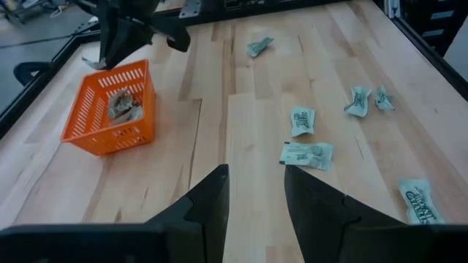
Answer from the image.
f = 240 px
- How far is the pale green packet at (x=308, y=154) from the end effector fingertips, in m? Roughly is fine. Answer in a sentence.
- The distance separating the pale green packet at (x=308, y=154) from the fingertips is 0.19 m.
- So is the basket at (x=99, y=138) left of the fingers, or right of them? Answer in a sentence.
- The basket at (x=99, y=138) is positioned to the gripper's left.
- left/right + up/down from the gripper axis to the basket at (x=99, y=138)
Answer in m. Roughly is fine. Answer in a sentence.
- Aligning the claw with the basket at (x=99, y=138) in the gripper's own frame takes 0.19 m to the left and 0.06 m down.
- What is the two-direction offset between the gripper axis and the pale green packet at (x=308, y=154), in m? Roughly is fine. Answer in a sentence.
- The in-plane displacement from the gripper axis to the pale green packet at (x=308, y=154) amounts to 0.07 m to the right and 0.06 m down.
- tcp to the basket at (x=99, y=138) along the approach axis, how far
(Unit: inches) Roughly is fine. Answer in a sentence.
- Along the tool axis, the basket at (x=99, y=138) sits beyond the tool tip by 8 in.
